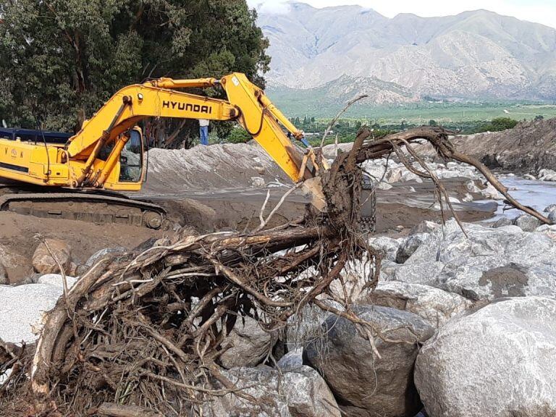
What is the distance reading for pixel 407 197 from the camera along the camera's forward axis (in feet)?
75.8

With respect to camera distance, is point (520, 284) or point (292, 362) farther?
point (520, 284)

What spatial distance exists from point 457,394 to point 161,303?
2.28m

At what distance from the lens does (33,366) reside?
176 inches

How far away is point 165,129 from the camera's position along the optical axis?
35.2 m

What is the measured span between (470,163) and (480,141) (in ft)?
151

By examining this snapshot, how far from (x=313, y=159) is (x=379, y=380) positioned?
243 centimetres

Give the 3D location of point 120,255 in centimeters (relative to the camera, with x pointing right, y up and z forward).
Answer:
(-119, -36, 488)

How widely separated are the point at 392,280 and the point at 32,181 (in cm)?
810

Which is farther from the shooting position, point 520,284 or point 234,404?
point 520,284

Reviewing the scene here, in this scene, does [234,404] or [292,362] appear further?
[292,362]

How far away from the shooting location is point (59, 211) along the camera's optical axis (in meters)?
13.3

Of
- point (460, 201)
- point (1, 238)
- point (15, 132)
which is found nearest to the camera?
point (1, 238)

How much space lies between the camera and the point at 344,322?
5.54 m

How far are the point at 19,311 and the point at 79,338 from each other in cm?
184

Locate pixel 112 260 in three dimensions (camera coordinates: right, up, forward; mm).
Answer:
(-1230, -390, 4789)

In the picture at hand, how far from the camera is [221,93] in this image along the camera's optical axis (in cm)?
2723

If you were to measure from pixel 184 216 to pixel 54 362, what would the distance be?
40.7ft

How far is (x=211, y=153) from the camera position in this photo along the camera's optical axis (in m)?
27.7

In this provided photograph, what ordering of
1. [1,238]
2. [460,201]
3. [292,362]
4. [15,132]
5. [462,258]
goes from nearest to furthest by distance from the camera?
[292,362]
[462,258]
[1,238]
[15,132]
[460,201]

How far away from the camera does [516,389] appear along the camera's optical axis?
14.8ft

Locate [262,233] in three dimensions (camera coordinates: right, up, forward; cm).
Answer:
(-11, -18, 471)

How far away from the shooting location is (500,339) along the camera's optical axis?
4727 mm
